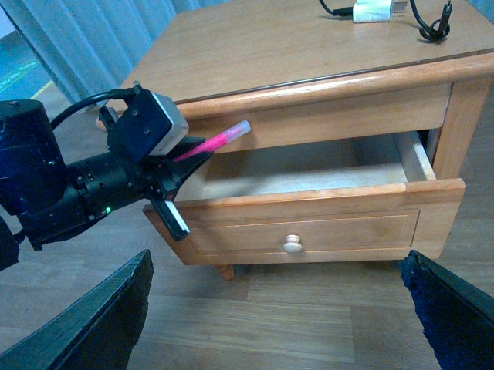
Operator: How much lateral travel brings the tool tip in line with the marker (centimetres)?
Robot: Left 4.6 cm.
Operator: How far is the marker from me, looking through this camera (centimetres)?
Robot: About 33.2 cm.
